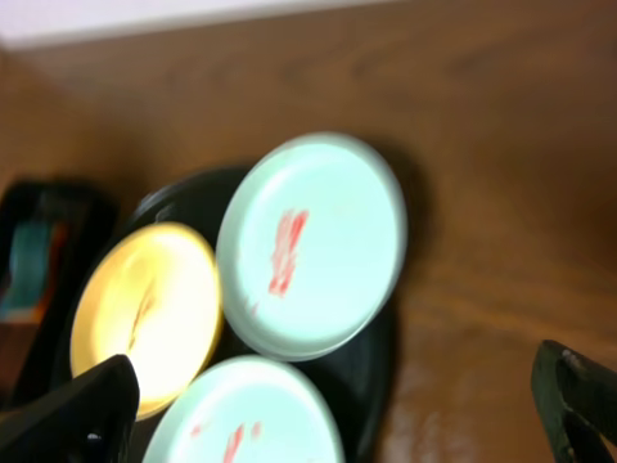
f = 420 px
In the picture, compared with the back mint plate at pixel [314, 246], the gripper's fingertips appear lower.
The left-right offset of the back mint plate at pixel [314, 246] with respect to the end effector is 0.9 cm left.
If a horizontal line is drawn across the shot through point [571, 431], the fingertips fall above it.
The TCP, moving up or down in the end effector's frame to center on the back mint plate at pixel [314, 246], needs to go 9.2 cm down.
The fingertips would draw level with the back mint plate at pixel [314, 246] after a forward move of 25.1 cm.
